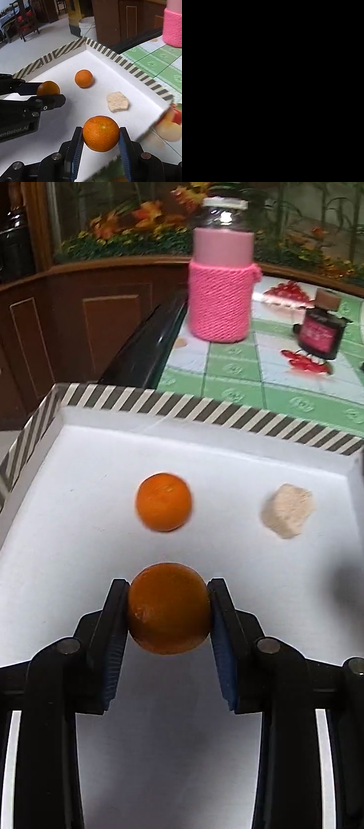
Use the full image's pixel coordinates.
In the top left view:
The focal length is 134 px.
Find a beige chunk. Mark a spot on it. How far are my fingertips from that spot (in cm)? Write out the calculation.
Where the fingertips would meet: pixel (101, 133), depth: about 12.9 cm
Beige chunk: pixel (117, 102), depth: about 19.0 cm
Ahead = object depth - fingertip depth = 19.0 - 12.9 = 6.1 cm
Right of the fingertips: about 2.4 cm
Down from the fingertips: about -2.8 cm
Distance = sqrt(ahead^2 + right^2 + down^2) = sqrt(6.1^2 + 2.4^2 + (-2.8)^2) = 7.1 cm
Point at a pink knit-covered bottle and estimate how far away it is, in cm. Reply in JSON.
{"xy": [178, 18], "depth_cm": 24.6}
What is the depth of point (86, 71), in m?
0.220
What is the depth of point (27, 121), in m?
0.102
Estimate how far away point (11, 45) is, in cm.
251.0
